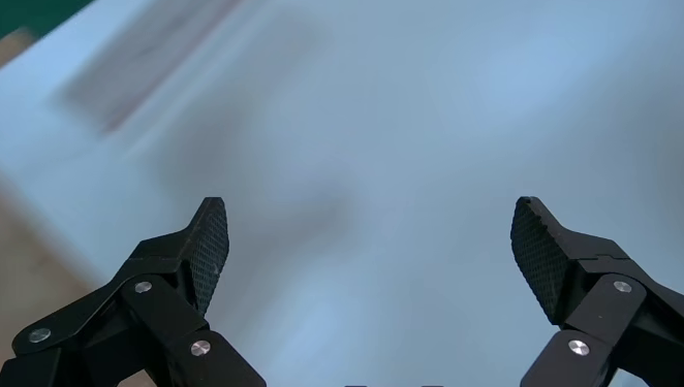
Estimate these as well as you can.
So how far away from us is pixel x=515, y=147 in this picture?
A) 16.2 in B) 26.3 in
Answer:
A
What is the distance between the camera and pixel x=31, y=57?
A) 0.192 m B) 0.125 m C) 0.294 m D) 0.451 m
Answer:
C
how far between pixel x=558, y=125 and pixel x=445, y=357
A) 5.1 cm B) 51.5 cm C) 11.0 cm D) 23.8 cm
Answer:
D
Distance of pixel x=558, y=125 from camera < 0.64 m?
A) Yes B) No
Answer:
A
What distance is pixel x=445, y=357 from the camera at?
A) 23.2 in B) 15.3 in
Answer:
B
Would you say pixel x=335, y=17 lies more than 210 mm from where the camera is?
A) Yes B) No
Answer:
A
